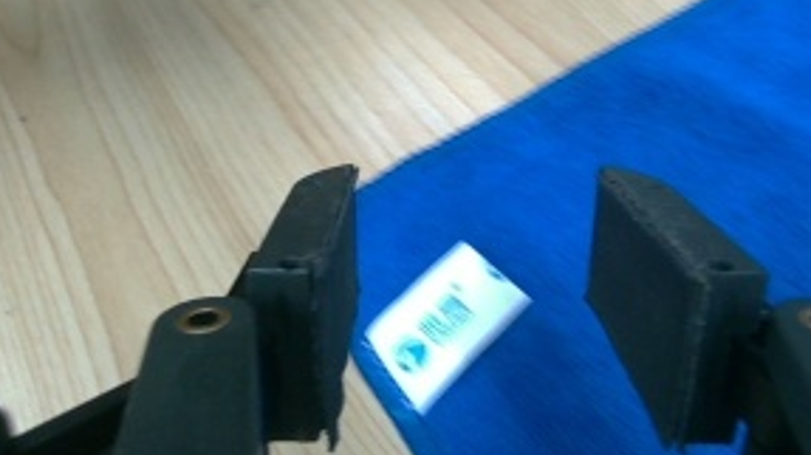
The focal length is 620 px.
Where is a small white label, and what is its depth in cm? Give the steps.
Location: (462, 300)
Opposite edges: (391, 374), (497, 268)
Span in the image = sqrt((497 - 391)^2 + (374 - 268)^2) = 150 px
Physical span ≈ 3.5 cm
Distance = focal length * physical span / span in the image = 620 * 3.5 / 150 = 14.5 cm
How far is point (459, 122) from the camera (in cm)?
17.5
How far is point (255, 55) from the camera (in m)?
0.196
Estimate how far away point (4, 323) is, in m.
0.154
